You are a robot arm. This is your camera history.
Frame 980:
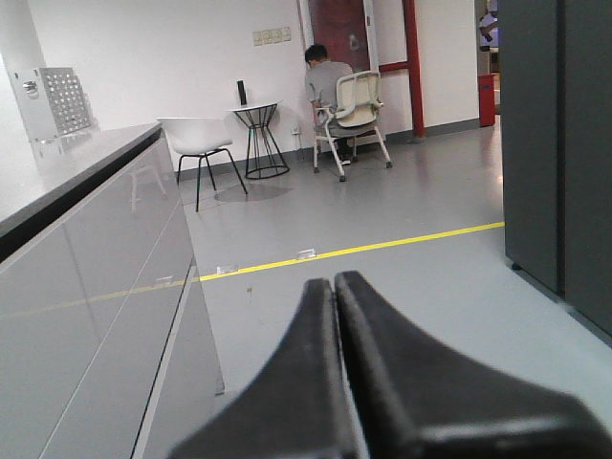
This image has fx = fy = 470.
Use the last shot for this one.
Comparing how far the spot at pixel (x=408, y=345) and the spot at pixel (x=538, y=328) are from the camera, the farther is the spot at pixel (x=538, y=328).
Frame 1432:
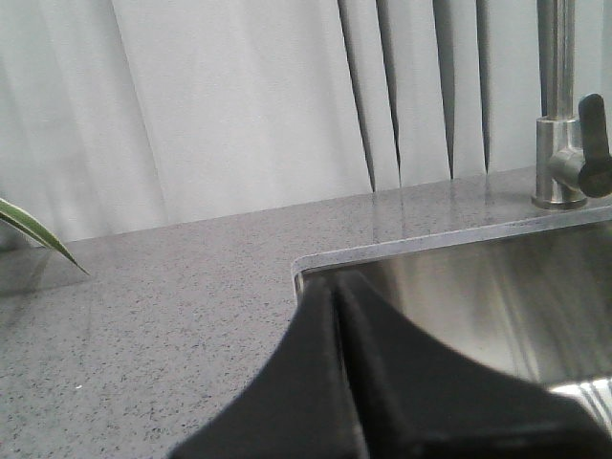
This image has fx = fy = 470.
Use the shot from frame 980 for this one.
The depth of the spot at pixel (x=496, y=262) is 2.23 m.
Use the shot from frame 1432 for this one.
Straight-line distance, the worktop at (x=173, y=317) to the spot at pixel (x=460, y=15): 0.48 m.
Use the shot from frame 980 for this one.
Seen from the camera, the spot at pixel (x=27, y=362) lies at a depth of 0.50 m.
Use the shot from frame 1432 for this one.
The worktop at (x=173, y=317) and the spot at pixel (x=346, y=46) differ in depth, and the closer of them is the worktop at (x=173, y=317).
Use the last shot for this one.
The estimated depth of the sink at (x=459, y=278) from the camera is 0.47 m.
